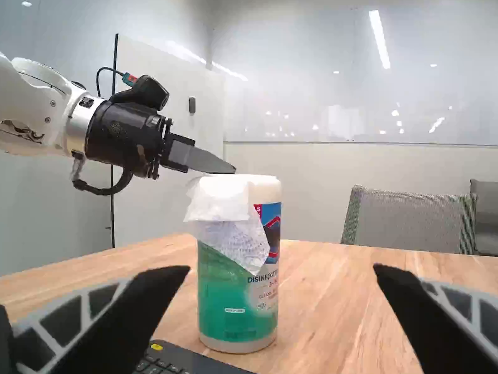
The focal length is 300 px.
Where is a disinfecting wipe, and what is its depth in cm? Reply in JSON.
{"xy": [234, 210], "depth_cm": 32.4}
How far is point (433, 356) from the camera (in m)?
0.075
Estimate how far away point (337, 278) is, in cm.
63.3
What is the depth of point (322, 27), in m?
2.718
